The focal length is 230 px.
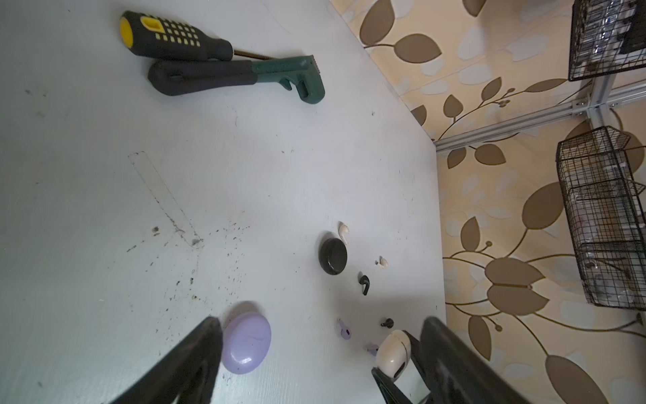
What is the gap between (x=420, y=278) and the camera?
0.590 metres

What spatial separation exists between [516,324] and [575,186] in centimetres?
38.0

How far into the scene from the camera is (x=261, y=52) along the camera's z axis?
0.947 ft

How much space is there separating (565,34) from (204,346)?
0.788 m

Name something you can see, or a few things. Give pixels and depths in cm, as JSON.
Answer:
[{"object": "cream case", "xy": [393, 352], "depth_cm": 23.2}]

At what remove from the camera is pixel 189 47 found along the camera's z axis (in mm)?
199

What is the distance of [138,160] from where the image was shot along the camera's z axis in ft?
0.598

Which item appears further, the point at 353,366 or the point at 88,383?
the point at 353,366

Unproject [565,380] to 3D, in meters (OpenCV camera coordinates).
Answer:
(0.603, 0.415, 0.561)

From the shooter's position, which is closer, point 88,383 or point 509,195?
point 88,383

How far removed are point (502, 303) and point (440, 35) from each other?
710 millimetres

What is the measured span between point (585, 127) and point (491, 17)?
46.6 cm

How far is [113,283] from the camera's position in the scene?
0.163 meters

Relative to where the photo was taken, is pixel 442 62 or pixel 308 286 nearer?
pixel 308 286

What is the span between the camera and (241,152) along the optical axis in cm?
25.1

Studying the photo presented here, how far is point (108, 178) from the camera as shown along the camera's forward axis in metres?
0.168

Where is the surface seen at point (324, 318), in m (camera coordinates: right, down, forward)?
(0.002, 0.152, 0.314)

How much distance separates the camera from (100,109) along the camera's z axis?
0.169 meters
